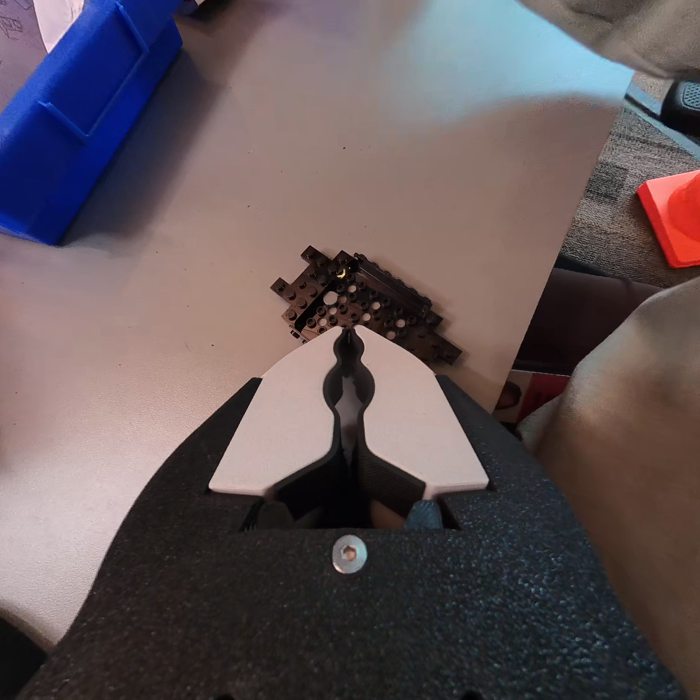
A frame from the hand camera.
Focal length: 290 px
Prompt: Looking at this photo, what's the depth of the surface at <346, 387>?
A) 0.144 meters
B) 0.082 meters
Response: A

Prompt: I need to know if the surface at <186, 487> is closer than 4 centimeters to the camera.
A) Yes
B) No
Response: B

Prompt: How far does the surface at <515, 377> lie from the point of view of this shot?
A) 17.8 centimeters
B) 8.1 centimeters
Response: A

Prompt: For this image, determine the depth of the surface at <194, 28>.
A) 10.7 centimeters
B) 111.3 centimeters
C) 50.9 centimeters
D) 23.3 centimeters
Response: D

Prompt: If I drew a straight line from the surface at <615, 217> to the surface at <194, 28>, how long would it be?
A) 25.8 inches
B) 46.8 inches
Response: B

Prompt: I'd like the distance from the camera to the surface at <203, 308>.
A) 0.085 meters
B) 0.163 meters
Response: B

